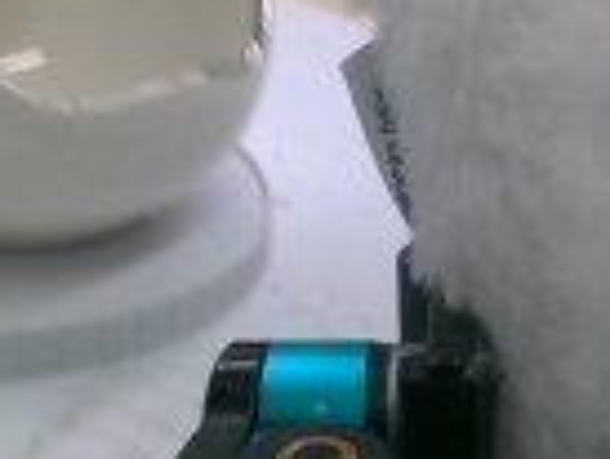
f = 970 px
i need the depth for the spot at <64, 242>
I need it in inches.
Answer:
That's 11.2 inches.
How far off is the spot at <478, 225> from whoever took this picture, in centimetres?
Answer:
Depth: 9.2 centimetres.
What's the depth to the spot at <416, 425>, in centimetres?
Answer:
It's 8.2 centimetres away.
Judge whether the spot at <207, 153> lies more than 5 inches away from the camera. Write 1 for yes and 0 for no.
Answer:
1
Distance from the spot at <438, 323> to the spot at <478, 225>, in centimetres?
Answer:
I get 1.0 centimetres.
